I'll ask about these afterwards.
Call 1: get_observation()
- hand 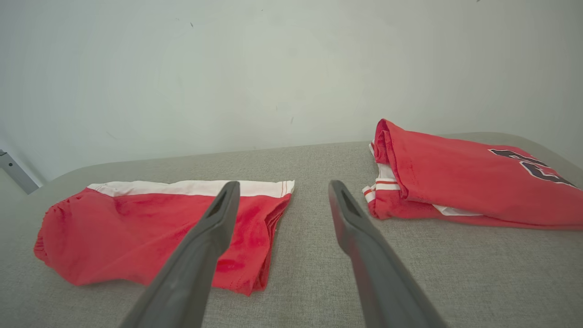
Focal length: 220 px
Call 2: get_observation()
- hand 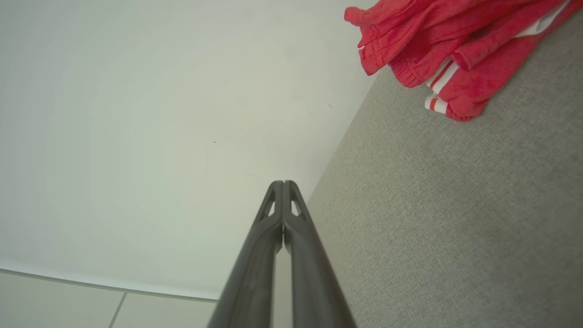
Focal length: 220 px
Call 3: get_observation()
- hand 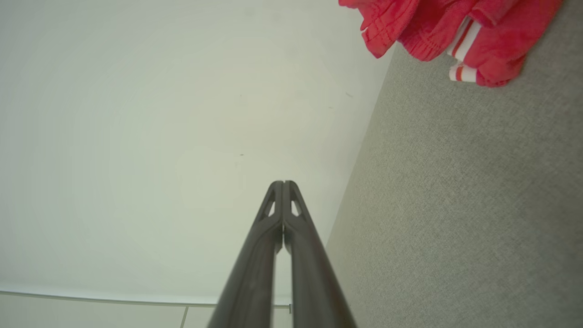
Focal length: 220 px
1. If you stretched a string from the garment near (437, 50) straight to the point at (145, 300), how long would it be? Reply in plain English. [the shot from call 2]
As the crow flies, the garment near (437, 50) to the point at (145, 300) is 124.9 centimetres.
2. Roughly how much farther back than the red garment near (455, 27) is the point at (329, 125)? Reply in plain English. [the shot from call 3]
Relative to the camera, the point at (329, 125) is deeper than the red garment near (455, 27) by 39.3 centimetres.
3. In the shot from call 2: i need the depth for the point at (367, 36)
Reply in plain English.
From where the picture was taken, the point at (367, 36) is about 18.0 centimetres away.
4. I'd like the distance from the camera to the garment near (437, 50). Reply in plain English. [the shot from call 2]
The camera is separated from the garment near (437, 50) by 15.6 centimetres.
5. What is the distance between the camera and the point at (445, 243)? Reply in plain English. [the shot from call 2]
Measured from the camera, the point at (445, 243) is 16.0 centimetres away.
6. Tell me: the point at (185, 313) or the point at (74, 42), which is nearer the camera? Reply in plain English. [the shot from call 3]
Of the point at (185, 313) and the point at (74, 42), the one in front from the camera's view is the point at (74, 42).
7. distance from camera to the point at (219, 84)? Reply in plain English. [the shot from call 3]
The photo places the point at (219, 84) at a depth of 48.0 centimetres.
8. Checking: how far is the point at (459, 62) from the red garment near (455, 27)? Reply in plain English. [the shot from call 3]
The direct distance between the point at (459, 62) and the red garment near (455, 27) works out to 3.0 centimetres.
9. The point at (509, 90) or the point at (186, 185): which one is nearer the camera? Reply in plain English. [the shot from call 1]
Of the point at (509, 90) and the point at (186, 185), the lower depth value goes to the point at (186, 185).
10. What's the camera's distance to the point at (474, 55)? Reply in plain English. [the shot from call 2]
The point at (474, 55) sits 13.6 centimetres from the camera.
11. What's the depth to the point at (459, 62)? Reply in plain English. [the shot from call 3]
The depth of the point at (459, 62) is 15.6 centimetres.
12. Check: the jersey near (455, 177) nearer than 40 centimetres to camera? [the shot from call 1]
yes
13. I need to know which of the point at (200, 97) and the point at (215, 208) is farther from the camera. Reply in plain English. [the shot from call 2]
Ranking the point at (200, 97) and the point at (215, 208) by depth, the farther comes out as the point at (215, 208).
